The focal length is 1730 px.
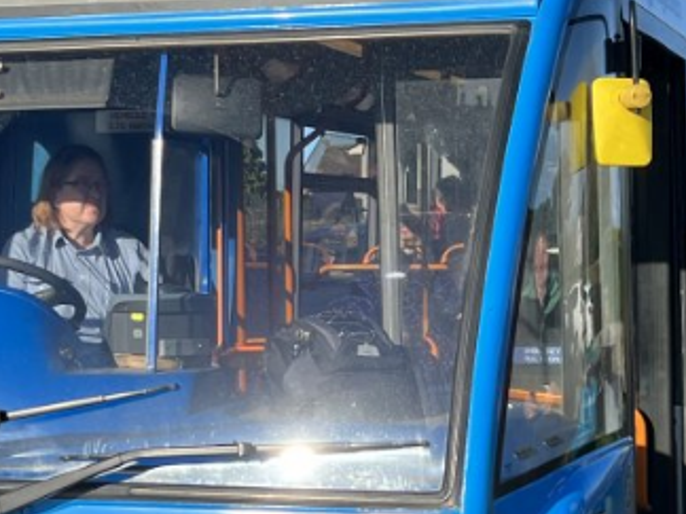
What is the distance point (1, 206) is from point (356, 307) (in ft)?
3.32

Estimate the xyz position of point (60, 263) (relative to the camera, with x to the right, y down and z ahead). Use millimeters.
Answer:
(-723, 17, 4433)

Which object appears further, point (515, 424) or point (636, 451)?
point (636, 451)

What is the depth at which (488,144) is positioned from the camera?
4064mm

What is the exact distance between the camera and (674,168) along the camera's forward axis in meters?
6.04

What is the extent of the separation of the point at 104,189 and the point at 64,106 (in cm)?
23

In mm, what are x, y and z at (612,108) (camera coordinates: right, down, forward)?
(672, -367, 4331)

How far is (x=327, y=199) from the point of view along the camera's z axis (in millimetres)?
4359

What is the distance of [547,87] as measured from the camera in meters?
4.12

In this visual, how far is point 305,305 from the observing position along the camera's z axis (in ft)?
13.9

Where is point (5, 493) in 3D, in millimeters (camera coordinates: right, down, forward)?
(-754, 529, 3842)

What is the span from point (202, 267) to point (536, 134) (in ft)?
2.96

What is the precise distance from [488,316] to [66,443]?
101 cm

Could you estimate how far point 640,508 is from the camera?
5.74m

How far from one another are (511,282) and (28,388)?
3.85 ft

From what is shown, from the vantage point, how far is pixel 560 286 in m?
4.29

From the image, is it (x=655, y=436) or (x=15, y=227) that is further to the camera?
(x=655, y=436)

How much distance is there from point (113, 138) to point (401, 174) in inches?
29.0

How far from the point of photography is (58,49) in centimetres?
440

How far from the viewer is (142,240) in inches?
170
